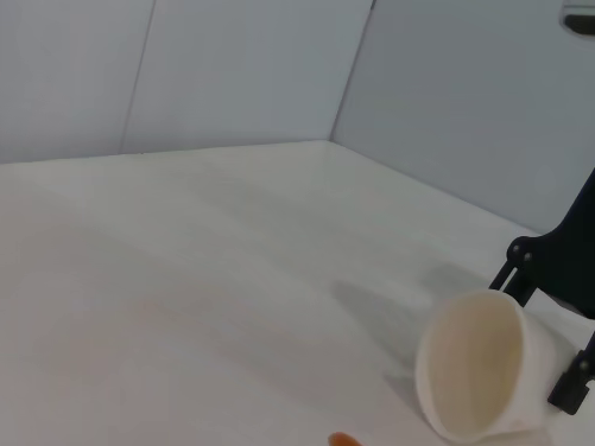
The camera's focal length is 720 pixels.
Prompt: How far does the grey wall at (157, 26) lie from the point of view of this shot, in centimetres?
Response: 59.2 centimetres

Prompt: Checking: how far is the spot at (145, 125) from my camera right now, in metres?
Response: 0.630 metres

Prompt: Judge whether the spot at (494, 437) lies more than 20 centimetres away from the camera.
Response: yes

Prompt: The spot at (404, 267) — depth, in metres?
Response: 0.585 metres

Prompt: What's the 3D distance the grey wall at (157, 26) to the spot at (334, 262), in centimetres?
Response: 24.3 centimetres

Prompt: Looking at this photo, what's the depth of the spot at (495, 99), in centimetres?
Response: 78.6 centimetres

